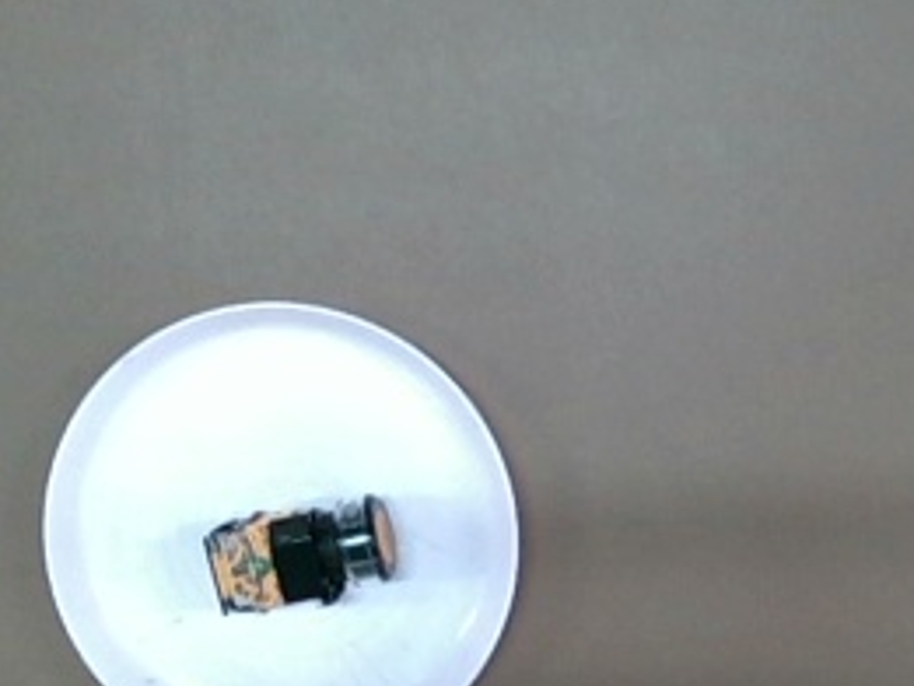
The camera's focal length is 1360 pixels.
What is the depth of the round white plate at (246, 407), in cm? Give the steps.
Physical span ≈ 18.4 cm
Opposite edges: (47, 537), (516, 537)
Span in the image = 516 − 47 = 469 px
Distance = focal length × physical span ÷ span in the image = 1360 × 18.4 ÷ 469 = 53.4 cm
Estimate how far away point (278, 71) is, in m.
0.509
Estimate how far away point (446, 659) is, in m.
0.541
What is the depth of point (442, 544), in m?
0.536
